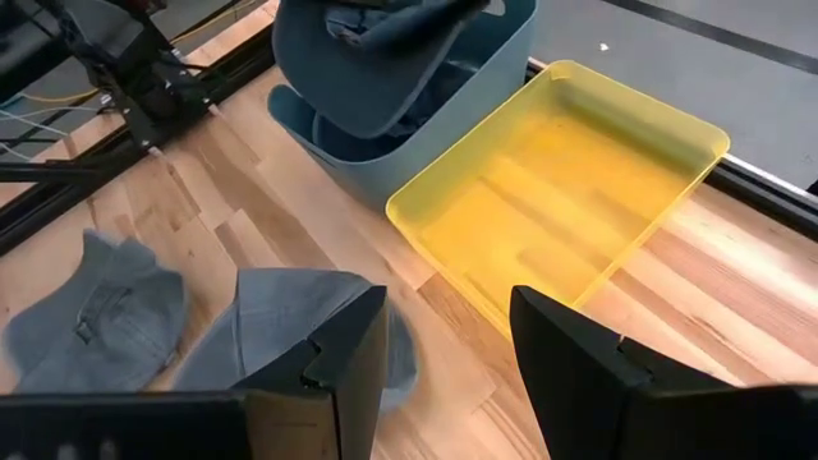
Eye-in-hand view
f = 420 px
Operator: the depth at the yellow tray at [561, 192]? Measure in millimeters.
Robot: 430 millimeters
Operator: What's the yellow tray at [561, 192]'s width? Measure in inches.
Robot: 10.0 inches
